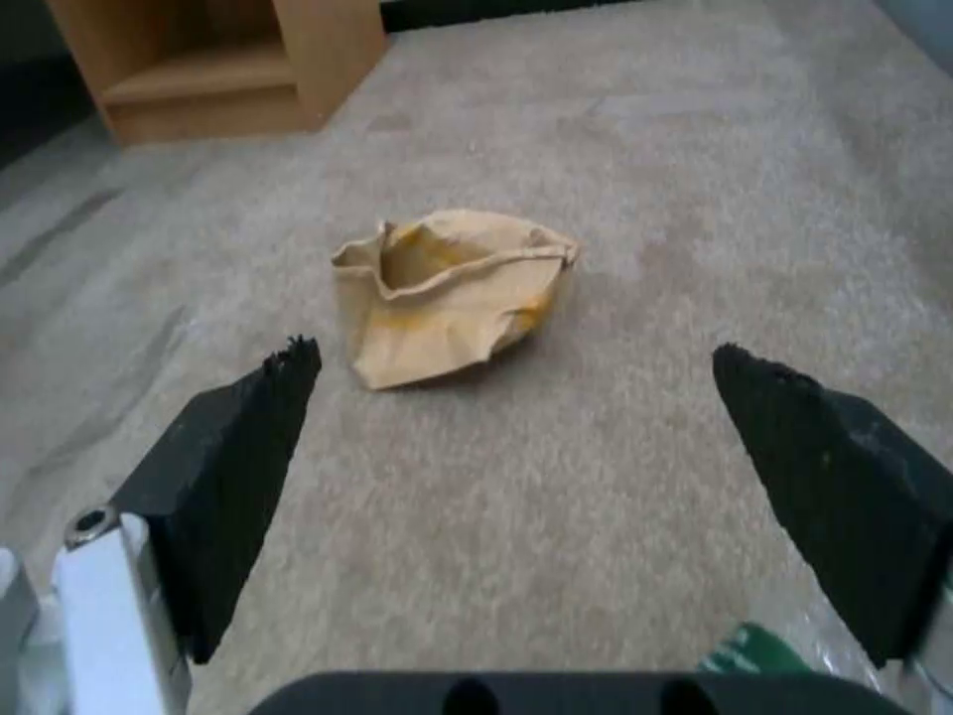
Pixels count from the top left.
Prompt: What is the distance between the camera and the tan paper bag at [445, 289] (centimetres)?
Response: Maybe 36.4 centimetres.

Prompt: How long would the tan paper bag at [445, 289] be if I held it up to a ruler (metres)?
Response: About 0.176 metres.

